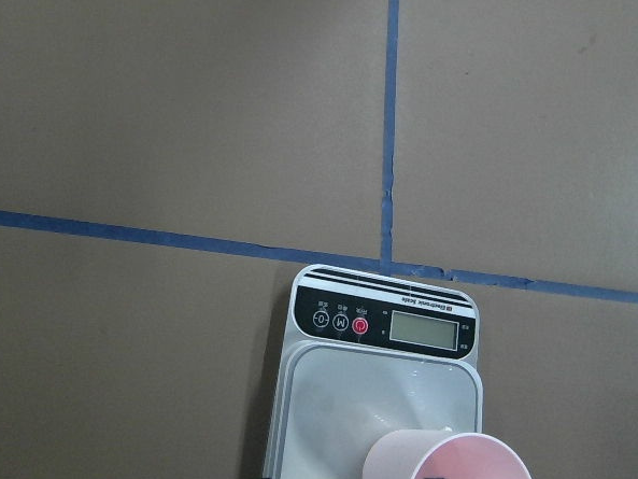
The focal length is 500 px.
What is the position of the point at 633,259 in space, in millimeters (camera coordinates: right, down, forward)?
(289, 19, 462)

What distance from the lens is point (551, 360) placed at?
41.7 cm

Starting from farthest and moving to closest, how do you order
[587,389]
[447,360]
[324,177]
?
[587,389], [324,177], [447,360]

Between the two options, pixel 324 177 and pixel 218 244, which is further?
pixel 324 177

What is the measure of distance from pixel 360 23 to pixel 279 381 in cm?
30.5

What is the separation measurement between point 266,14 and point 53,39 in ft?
0.53

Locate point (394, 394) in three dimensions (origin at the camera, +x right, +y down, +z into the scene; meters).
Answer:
(0.051, 0.105, 0.341)

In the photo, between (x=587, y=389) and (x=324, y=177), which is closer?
(x=324, y=177)

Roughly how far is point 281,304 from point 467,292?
15.4 cm

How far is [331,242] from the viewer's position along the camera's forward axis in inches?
15.17

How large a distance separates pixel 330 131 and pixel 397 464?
24.9 cm

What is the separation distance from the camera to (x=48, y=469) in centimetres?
30.6

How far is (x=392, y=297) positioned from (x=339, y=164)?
0.11 meters

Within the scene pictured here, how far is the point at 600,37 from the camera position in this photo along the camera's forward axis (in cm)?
50.7

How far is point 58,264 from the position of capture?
330 millimetres

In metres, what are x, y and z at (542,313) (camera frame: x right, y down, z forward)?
(0.188, 0.062, 0.424)

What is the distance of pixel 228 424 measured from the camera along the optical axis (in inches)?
13.35

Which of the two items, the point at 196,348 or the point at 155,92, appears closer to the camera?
the point at 196,348

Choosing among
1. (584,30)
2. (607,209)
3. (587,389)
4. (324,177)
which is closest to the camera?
(324,177)

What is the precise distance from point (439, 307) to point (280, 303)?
0.392 ft

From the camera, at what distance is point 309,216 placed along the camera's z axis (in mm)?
384

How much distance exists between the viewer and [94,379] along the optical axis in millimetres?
322

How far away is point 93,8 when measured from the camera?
0.37 meters
